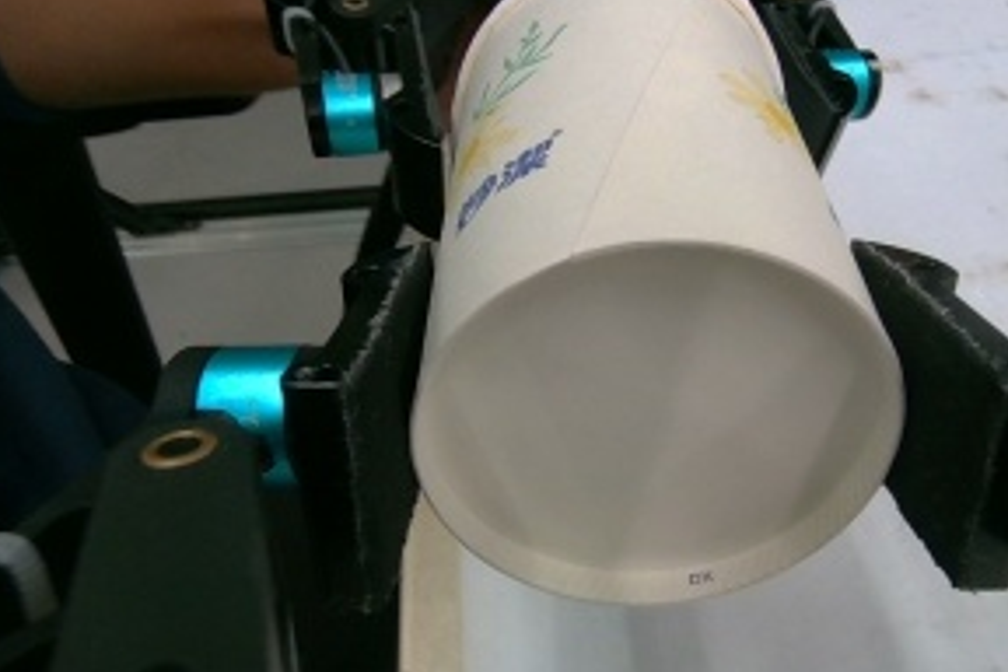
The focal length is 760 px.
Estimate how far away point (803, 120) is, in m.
0.16
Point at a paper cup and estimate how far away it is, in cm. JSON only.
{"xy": [656, 421], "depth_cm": 8.1}
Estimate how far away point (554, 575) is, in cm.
9.0
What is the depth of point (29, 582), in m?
0.07
